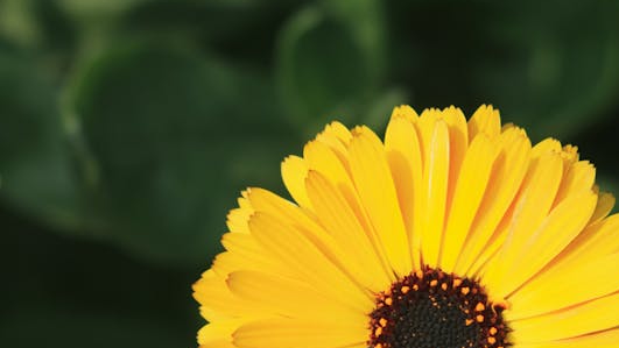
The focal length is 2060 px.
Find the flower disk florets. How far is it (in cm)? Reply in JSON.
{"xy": [436, 340], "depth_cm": 25.5}
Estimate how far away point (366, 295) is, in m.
0.251
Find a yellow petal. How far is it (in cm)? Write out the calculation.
Position in the image: (434, 187)
Opposite edges: (430, 264), (436, 118)
Size in pixels = √((436 - 430)² + (264 - 118)²) = 146 px
Actual size ≈ 1.7 cm
Distance = focal length · actual size / size in pixels = 2060 · 1.7 / 146 = 24.0 cm
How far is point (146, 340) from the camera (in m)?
0.357
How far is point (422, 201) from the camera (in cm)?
24.5
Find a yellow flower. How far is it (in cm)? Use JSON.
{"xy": [429, 345], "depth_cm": 25.4}
